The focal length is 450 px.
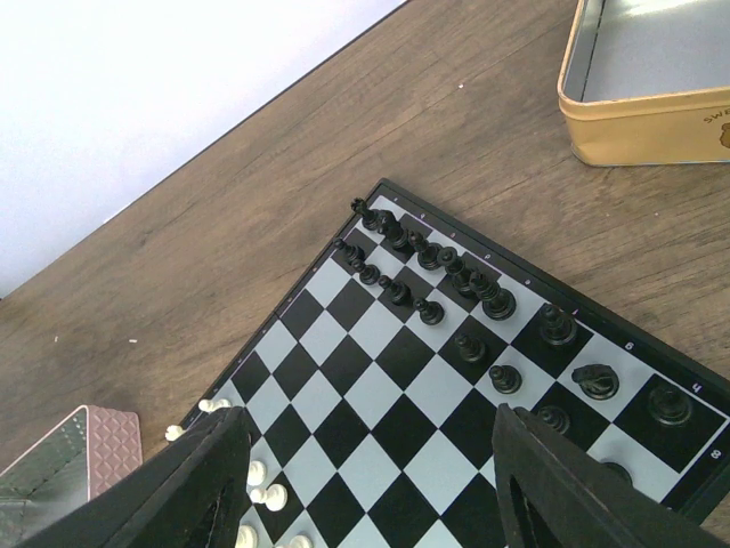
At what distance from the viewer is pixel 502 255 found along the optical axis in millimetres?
281

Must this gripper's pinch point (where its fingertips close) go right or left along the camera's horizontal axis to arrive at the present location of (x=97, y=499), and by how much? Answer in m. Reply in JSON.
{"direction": "left", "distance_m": 0.037}

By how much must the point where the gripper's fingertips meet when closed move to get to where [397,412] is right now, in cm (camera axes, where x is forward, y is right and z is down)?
(17.7, 2.0, 5.0)

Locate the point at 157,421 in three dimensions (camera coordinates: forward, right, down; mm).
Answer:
(410, -190, 137)

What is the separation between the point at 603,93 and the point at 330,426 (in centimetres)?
29.4

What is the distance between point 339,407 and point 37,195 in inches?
23.56

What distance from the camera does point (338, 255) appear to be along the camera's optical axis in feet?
1.165

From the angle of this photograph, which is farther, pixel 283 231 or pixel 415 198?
pixel 283 231

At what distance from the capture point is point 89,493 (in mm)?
342

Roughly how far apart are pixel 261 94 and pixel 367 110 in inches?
8.04

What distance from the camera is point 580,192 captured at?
0.939ft

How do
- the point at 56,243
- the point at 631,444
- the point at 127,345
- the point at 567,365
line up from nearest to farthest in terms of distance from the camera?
the point at 631,444 → the point at 567,365 → the point at 127,345 → the point at 56,243

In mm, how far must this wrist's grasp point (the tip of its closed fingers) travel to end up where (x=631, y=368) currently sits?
179

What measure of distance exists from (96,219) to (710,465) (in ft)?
2.527

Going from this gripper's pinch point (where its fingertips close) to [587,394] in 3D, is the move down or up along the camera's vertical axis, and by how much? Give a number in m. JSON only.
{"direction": "down", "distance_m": 0.025}

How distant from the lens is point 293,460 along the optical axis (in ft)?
0.973

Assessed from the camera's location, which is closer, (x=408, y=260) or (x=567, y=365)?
(x=567, y=365)

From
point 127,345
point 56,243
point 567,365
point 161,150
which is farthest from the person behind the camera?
point 56,243

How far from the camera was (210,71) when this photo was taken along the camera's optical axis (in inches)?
21.18

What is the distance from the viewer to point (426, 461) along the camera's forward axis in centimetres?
25.1

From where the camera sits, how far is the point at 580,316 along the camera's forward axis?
0.240 m

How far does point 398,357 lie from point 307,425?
79 millimetres

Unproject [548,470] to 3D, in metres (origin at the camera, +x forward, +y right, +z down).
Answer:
(0.070, 0.029, 0.031)

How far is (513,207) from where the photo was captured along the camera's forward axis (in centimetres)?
30.8

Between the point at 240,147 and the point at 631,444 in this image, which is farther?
the point at 240,147

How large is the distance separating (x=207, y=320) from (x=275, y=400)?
0.146 m

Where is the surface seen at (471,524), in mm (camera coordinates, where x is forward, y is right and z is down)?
(226, 56, 128)
